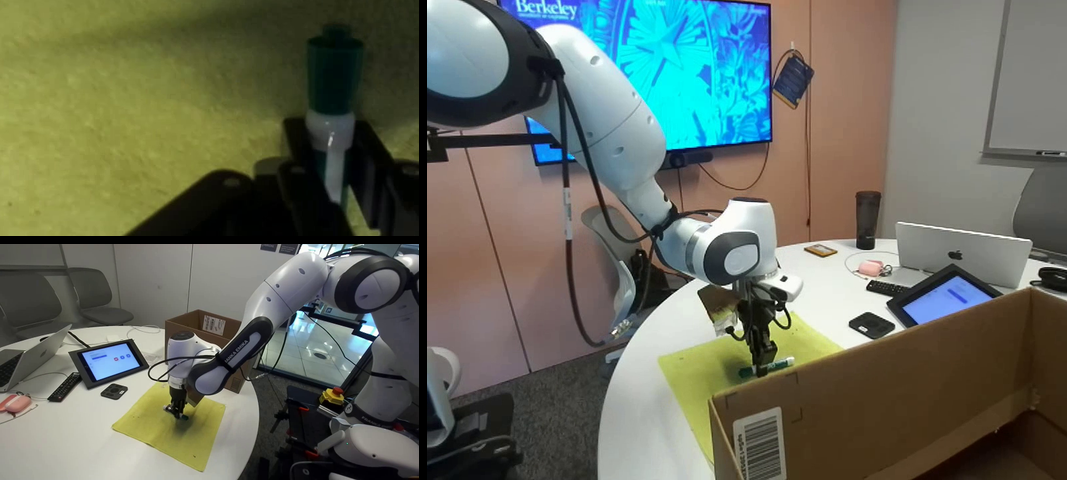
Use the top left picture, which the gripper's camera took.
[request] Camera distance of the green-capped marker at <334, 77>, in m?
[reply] 0.149 m
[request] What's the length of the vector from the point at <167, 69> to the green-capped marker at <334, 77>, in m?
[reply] 0.061 m
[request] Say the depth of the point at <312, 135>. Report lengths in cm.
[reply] 15.9 cm
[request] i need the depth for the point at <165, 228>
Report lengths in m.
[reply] 0.104 m
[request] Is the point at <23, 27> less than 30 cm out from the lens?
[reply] yes
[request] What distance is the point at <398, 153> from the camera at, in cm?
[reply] 17.5 cm
